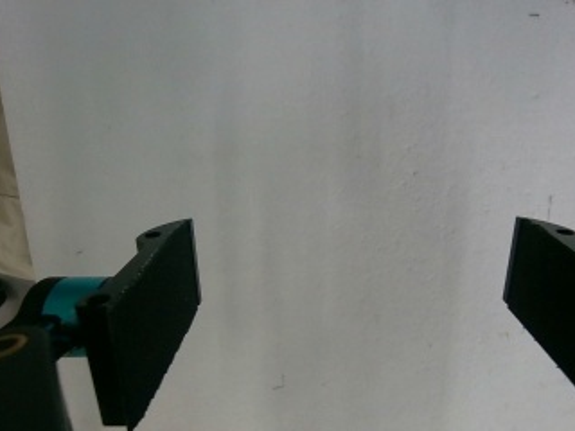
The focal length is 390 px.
| camera depth of the spot at pixel [106, 236] | 171 millimeters. |
| distance from the spot at pixel [362, 70] to the spot at pixel [106, 236] | 130 millimeters. |
| camera depth of the spot at pixel [124, 92] | 162 millimeters. |
| the spot at pixel [257, 43] distance to camera | 162 millimeters. |
| the spot at pixel [428, 65] distance from viewpoint | 168 millimeters. |
| depth reading for the spot at pixel [340, 219] | 176 millimeters. |
| viewer distance to the spot at pixel [362, 70] | 166 millimeters. |
